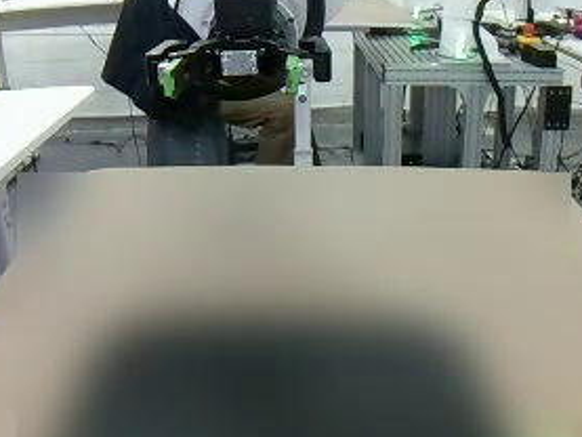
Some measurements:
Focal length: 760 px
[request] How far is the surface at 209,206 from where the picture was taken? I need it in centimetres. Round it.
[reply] 81 cm.
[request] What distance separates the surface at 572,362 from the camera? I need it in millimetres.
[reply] 524 mm.
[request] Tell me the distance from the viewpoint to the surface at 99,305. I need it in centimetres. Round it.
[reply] 60 cm.
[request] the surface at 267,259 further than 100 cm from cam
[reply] Nope.
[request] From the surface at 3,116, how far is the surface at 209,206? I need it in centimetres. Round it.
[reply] 57 cm.
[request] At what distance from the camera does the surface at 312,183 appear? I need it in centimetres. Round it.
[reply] 88 cm.
